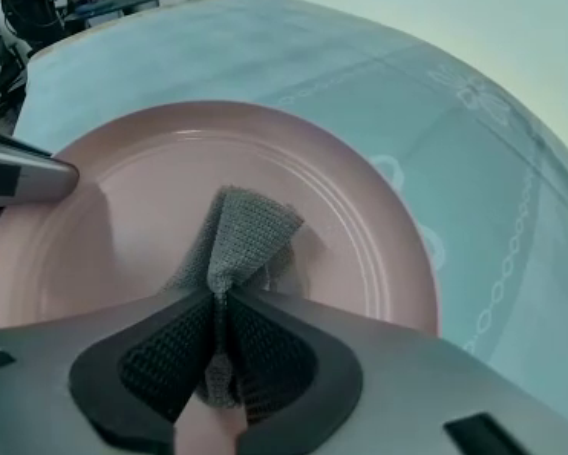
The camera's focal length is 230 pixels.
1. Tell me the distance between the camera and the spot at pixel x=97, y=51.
9.9 in
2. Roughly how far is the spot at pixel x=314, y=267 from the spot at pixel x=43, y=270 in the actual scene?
6.7 in
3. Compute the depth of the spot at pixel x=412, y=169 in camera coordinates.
7.7 in
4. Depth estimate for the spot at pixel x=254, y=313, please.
3.6 in
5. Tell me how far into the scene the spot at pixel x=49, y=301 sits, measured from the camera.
3.8 in
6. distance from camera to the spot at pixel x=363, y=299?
5.3 in
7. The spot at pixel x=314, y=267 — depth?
5.7 in
